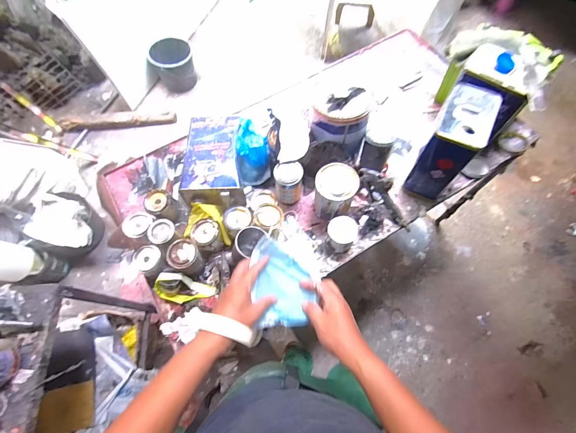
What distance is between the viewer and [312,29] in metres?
2.30

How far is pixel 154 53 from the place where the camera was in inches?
71.45

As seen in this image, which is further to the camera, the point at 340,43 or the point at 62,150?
the point at 340,43

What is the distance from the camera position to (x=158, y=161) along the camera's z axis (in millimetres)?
894

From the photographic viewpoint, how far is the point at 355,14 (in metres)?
2.17

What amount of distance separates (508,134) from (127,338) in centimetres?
153.4

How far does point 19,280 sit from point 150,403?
1315 millimetres

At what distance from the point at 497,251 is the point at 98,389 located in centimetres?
187.0

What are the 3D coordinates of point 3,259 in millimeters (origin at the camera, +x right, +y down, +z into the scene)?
(-1191, 181, 1216)

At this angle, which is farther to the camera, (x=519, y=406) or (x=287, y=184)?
(x=519, y=406)

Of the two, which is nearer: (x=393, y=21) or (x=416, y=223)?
(x=393, y=21)

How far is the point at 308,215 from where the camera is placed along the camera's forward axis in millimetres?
841

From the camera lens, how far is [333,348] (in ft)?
1.41

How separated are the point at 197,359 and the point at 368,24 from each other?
8.360 ft

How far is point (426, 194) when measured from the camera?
0.82 meters

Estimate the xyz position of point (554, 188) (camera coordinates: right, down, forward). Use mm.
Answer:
(1502, -156, 1636)

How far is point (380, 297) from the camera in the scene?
1.41m

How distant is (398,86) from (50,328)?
1246mm

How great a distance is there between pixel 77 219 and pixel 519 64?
167.5cm

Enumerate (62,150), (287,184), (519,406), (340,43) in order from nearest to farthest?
(287,184), (519,406), (62,150), (340,43)

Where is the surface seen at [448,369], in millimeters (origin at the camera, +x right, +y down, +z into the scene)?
(724, 689, 1306)

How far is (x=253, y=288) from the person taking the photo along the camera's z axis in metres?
0.50

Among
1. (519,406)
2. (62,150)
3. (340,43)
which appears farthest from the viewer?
(340,43)
